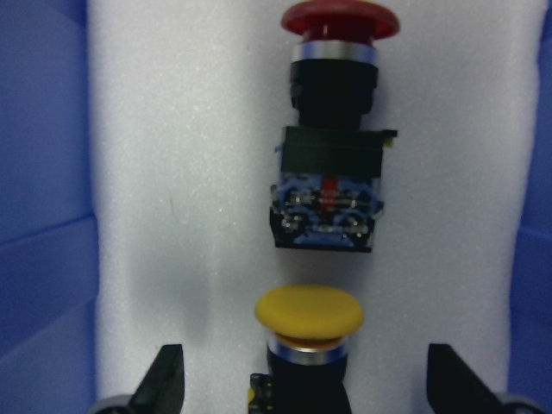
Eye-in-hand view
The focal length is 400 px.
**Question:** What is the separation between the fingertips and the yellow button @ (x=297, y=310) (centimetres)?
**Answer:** 2.9 cm.

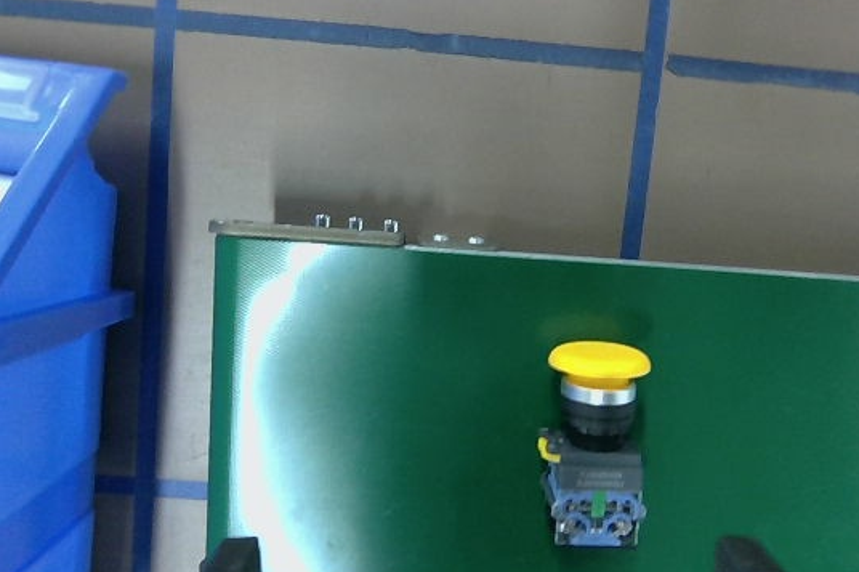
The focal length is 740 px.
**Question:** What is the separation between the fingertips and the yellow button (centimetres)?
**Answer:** 15.0 cm.

